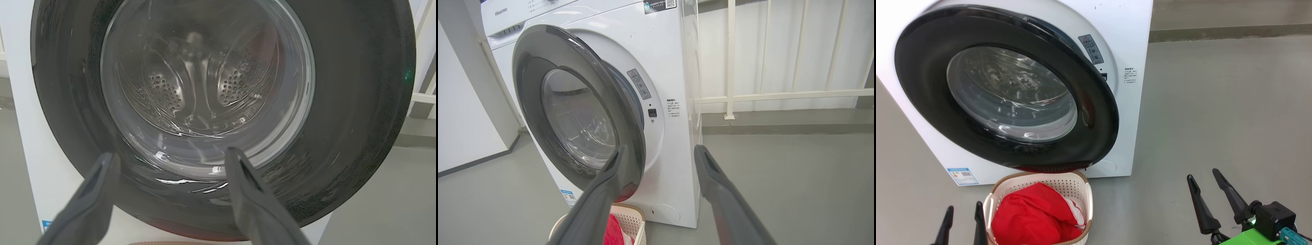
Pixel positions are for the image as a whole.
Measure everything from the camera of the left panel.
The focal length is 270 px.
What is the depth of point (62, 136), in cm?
41.1
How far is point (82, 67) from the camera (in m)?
0.39
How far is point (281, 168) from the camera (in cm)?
40.5
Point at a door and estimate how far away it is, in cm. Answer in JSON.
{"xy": [70, 59], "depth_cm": 37.4}
